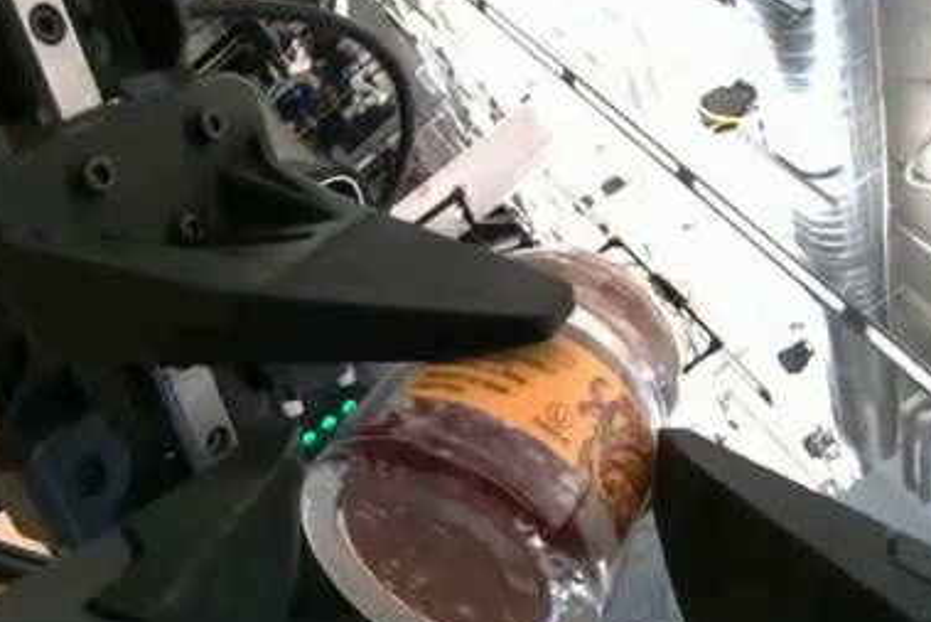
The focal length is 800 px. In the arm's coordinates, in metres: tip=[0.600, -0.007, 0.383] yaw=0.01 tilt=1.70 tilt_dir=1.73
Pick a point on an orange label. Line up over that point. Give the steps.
Orange label: at (549, 384)
Spot straight below the gripper: (489, 462)
Gap right in the picture ≈ -0.006 m (measured parallel to the ground, though from here the point appears right of the landing spot)
Gap up in the picture ≈ -0.011 m (measured parallel to the ground, though from here the point appears above the landing spot)
Picture right, in the arm's axes = (cos(yaw), sin(yaw)) = (cos(0.01), sin(0.01)) = (1.000, 0.010)
Picture up, in the arm's axes = (-sin(yaw), cos(yaw)) = (-0.010, 1.000)
Move = gap right × picture right + gap up × picture up = -0.006 × (1.000, 0.010) + (-0.011) × (-0.010, 1.000) = (-0.006, -0.011) m
New position = tip + move = (0.600, -0.007) + (-0.006, -0.011) = (0.594, -0.018) m
Distance to move = √((-0.006)² + (-0.011)²) = 0.013 m
Already lined up (within 0.02 m)? 0.013 < 0.02, so yes
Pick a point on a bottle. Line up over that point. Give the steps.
Bottle: at (477, 483)
Spot straight below the gripper: (489, 462)
Gap right in the picture ≈ -0.006 m
Gap up in the picture ≈ -0.020 m
Picture right, in the arm's axes = (cos(yaw), sin(yaw)) = (cos(0.01), sin(0.01)) = (1.000, 0.010)
Picture up, in the arm's axes = (-sin(yaw), cos(yaw)) = (-0.010, 1.000)
Move = gap right × picture right + gap up × picture up = -0.006 × (1.000, 0.010) + (-0.020) × (-0.010, 1.000) = (-0.006, -0.020) m
New position = tip + move = (0.600, -0.007) + (-0.006, -0.020) = (0.594, -0.027) m
Distance to move = √((-0.006)² + (-0.020)²) = 0.021 m
Already lined up (within 0.02 m)? 0.021 ≥ 0.02, so no
